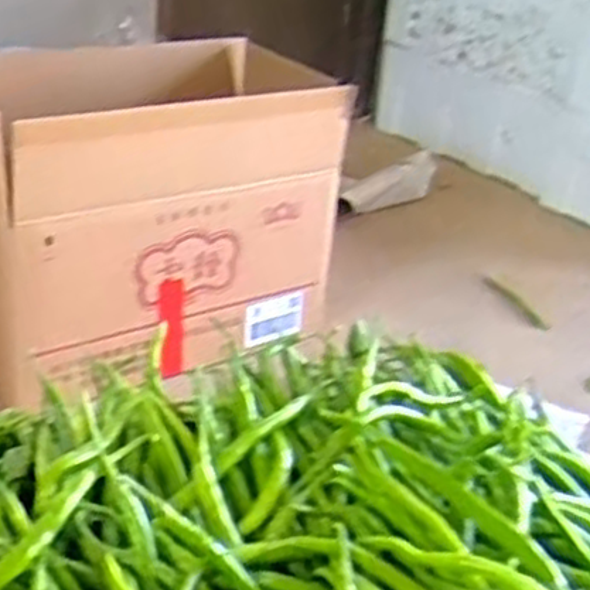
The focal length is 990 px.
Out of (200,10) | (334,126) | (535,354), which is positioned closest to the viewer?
(334,126)

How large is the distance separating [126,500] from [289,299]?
2.592 ft

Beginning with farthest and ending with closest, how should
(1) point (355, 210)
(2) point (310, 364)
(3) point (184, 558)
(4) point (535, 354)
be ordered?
(1) point (355, 210), (4) point (535, 354), (2) point (310, 364), (3) point (184, 558)

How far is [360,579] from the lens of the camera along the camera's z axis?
74.5 cm

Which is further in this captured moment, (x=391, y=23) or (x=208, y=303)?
(x=391, y=23)

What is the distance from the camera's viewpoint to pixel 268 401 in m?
0.953

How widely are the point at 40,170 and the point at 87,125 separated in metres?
0.081

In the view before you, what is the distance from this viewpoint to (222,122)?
1.340 meters

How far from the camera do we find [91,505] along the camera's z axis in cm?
83.5

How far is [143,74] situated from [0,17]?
434 millimetres

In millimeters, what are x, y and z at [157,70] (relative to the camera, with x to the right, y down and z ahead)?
(-218, -356, 1552)

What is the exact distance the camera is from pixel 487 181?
7.190 feet

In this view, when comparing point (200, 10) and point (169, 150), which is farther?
point (200, 10)

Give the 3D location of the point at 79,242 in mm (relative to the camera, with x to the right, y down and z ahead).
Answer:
(-280, -69, 1293)

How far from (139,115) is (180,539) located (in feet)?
2.128

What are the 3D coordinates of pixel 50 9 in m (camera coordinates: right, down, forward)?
(-0.460, -0.537, 1.836)

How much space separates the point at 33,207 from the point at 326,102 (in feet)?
1.455

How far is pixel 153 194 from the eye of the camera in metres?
1.327

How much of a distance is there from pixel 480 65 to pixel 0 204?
1.274 meters

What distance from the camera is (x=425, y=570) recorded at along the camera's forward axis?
0.764 metres

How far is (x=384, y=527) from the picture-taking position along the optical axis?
0.827m

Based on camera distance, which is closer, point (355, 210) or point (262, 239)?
point (262, 239)

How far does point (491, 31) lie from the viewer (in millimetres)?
2102
